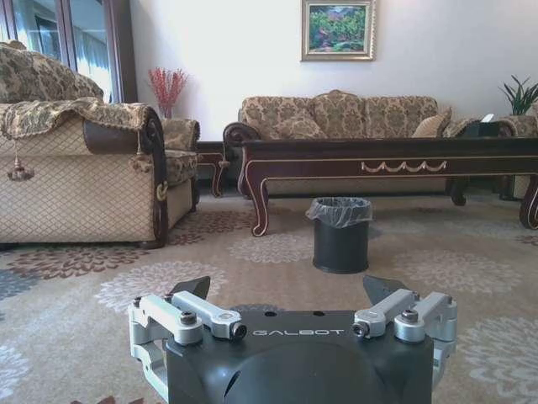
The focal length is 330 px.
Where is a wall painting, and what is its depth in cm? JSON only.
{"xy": [338, 31], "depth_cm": 350.8}
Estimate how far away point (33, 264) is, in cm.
139.0
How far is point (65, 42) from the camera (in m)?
3.08
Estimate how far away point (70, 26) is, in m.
3.07
